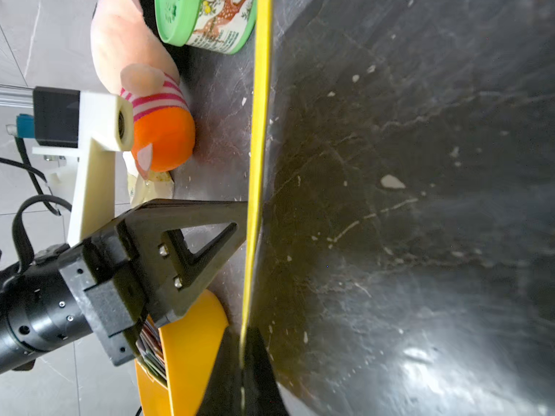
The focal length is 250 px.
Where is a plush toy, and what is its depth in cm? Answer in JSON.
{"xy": [153, 91], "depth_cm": 21.5}
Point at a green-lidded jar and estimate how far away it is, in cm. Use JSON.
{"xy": [206, 10], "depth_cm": 14.8}
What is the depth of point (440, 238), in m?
0.088
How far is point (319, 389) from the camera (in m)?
0.144
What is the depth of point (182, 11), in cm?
14.2
